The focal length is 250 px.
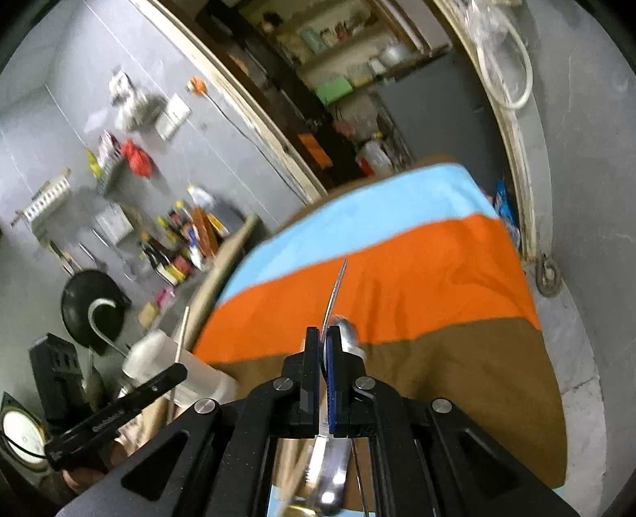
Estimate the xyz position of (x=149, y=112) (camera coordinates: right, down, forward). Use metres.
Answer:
(-0.581, -0.516, 0.612)

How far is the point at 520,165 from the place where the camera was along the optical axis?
0.589m

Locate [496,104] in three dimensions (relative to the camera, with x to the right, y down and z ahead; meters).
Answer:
(0.541, -0.478, 0.507)

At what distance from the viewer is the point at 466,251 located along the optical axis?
24.3cm

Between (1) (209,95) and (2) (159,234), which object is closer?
(1) (209,95)

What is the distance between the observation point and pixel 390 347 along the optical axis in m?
0.220

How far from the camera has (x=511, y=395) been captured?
0.403 feet

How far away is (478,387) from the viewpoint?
14.4cm

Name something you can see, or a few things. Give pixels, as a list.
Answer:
- thin metal utensil (336, 289)
- black wok (77, 313)

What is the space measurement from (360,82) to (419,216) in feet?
5.682

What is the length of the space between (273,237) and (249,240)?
0.406 meters

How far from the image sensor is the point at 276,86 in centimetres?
127.0

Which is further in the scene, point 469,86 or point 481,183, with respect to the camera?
point 481,183

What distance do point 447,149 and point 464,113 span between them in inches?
7.90

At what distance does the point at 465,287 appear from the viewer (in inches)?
8.49

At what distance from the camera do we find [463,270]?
230 mm

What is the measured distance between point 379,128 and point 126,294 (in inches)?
72.12

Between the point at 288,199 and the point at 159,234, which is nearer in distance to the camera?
the point at 288,199
